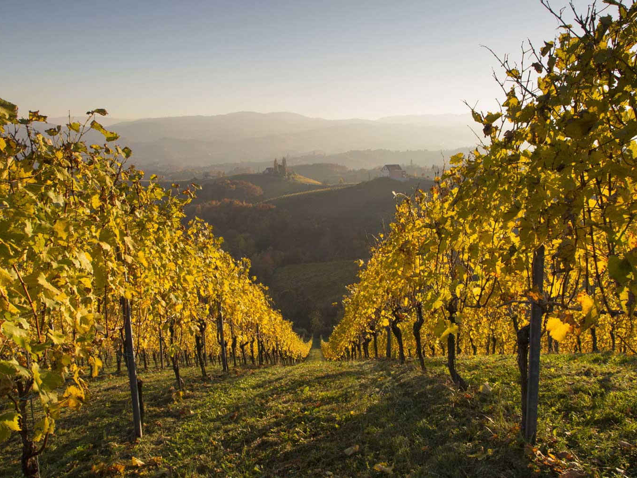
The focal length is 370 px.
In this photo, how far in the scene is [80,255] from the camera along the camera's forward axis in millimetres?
2757

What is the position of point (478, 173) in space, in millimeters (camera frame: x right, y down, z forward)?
(1623, -664, 3682)

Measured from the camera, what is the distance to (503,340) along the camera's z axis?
20613 mm

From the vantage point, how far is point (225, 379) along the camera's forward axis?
12072 mm

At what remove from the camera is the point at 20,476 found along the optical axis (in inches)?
229

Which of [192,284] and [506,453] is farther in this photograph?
[192,284]

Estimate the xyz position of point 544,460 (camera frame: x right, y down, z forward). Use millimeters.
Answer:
(2342, 2291, 3723)

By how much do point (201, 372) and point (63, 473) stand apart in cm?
843

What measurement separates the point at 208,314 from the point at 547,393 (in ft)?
37.2

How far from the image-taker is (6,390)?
7.27 feet

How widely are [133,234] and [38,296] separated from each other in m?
3.58

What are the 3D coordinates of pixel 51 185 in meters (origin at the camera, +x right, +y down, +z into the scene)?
(-2.52, -0.50, 3.70)

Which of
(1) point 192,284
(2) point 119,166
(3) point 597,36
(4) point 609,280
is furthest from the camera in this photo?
(1) point 192,284

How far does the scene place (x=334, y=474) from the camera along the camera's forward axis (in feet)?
15.2

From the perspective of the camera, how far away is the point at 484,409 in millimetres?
5512

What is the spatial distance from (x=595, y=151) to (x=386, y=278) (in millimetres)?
7742

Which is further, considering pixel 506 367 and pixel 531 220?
pixel 506 367

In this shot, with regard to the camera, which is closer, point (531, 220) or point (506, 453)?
point (531, 220)

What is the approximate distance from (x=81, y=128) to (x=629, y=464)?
6776 mm

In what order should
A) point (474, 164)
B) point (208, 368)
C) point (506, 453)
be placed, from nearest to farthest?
1. point (474, 164)
2. point (506, 453)
3. point (208, 368)

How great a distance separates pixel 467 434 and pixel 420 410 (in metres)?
1.45

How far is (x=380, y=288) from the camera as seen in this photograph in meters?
10.9

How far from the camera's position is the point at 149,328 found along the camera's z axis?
1153cm
